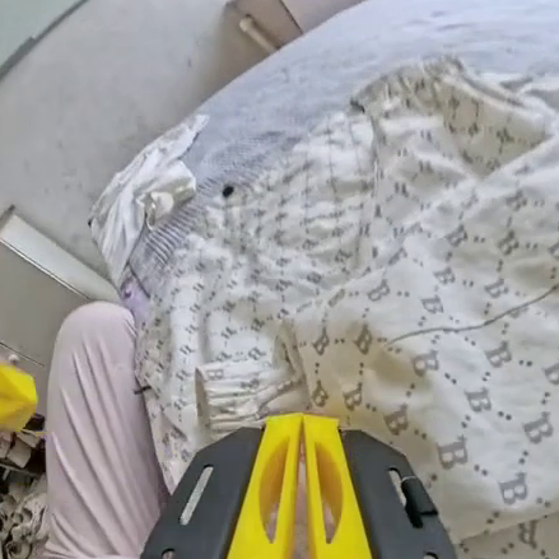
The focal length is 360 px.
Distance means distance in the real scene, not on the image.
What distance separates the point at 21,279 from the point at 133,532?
969mm

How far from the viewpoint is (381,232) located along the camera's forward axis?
25.3 cm

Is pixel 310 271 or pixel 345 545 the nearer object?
pixel 345 545

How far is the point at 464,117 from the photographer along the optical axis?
26.2 cm

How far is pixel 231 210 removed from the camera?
42.9cm

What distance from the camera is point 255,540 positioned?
6.0 centimetres

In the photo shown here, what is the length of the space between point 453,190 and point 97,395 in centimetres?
37.7

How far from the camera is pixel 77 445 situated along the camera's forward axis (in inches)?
12.44

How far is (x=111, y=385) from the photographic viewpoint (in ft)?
1.17

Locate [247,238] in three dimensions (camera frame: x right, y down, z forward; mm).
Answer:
(-31, -41, 369)

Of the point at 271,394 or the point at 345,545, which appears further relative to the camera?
the point at 271,394

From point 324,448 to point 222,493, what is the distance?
0.106ft

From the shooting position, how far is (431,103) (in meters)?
0.29

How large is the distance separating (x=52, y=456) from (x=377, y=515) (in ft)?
1.29

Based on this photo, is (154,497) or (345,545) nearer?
(345,545)

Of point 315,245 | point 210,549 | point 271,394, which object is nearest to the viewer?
point 210,549

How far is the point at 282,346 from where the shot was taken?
250 millimetres

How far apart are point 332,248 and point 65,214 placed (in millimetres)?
1477

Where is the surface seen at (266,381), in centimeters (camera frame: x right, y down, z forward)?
(-0.9, 6.6, 22.9)

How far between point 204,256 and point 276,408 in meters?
0.22

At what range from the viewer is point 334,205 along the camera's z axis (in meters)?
0.32

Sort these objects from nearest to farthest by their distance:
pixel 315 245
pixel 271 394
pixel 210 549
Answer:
pixel 210 549 < pixel 271 394 < pixel 315 245

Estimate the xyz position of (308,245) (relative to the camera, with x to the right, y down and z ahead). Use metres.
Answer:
(0.024, -0.029, 0.305)
